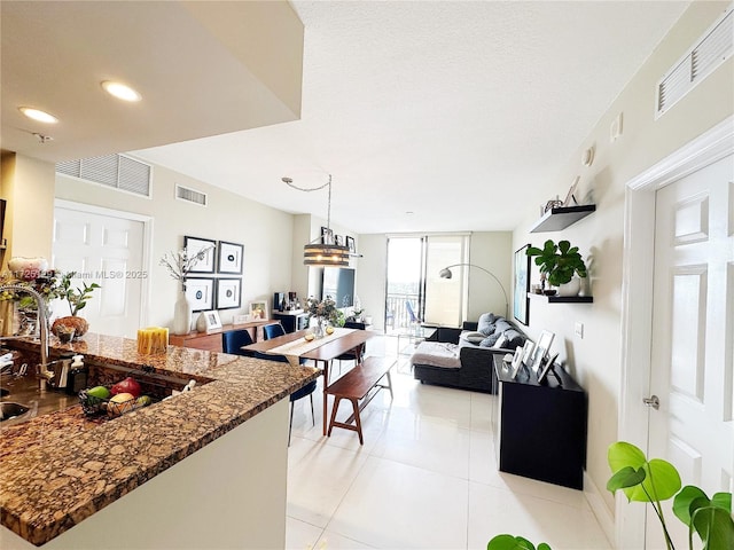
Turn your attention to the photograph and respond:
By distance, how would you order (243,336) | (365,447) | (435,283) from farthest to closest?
(435,283)
(243,336)
(365,447)

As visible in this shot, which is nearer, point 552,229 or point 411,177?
point 552,229

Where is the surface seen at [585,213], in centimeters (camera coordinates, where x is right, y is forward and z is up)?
(158, 216, 44)

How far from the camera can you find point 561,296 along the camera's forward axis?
2.28m

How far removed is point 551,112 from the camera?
2070 millimetres

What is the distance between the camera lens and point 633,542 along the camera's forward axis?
5.17 feet

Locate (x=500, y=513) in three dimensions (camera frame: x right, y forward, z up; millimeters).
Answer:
(869, 1942, -1555)

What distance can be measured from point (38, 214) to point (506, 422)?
149 inches

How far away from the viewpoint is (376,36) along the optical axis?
1450 millimetres

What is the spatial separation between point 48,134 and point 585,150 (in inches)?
141

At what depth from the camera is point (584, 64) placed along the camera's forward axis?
161 cm

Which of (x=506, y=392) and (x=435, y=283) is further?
(x=435, y=283)

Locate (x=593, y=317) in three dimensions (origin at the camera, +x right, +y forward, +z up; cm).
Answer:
(157, 207, -30)

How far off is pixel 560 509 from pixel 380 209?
4.16m

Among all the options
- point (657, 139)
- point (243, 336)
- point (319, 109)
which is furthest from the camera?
point (243, 336)

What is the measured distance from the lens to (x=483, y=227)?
641cm

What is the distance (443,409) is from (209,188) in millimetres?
4113

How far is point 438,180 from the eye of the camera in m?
3.53

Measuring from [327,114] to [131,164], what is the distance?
244cm

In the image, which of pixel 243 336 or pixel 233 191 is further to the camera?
pixel 233 191

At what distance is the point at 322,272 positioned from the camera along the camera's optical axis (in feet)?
20.1

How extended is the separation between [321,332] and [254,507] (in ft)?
8.88

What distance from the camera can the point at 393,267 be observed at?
7613mm
